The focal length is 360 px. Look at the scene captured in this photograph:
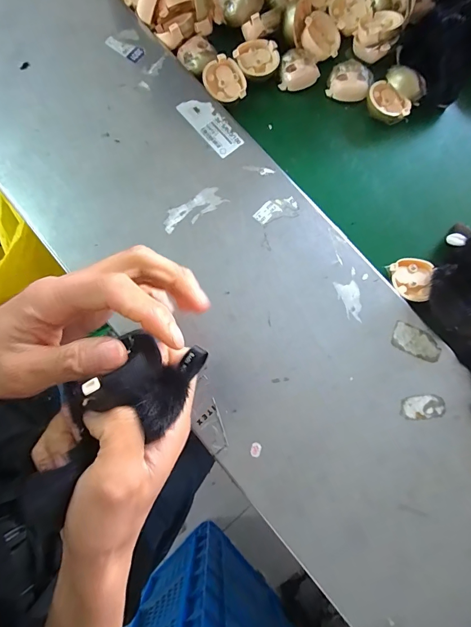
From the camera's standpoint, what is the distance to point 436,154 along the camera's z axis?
42.5cm

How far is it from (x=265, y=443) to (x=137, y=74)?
41.2cm

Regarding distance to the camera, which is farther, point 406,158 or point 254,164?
point 406,158

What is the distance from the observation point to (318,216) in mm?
375

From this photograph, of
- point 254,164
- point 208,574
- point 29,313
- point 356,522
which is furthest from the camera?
point 208,574

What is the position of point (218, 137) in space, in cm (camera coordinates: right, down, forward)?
(-1.9, -19.0, 38.6)

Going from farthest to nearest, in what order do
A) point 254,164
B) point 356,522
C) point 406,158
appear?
point 406,158, point 254,164, point 356,522

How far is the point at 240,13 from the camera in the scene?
0.40 meters

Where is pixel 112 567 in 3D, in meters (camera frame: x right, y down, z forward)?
(-0.071, 0.147, 0.211)

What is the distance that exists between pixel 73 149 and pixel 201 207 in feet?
0.50

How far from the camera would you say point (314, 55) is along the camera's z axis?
415 mm

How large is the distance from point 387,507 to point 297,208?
298 millimetres

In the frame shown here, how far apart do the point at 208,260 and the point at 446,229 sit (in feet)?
0.88

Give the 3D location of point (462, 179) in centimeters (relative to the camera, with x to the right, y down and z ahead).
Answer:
(26.3, -15.5, 42.0)

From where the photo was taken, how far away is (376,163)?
422 mm

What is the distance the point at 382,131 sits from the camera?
1.410ft

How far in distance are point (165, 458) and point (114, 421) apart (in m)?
0.04

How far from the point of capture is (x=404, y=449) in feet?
1.13

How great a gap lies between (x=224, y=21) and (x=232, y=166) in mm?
188

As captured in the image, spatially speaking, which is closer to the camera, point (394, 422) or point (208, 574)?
point (394, 422)

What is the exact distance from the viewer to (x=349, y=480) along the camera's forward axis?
1.094 ft

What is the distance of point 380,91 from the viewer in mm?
412

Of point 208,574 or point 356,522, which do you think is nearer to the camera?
point 356,522
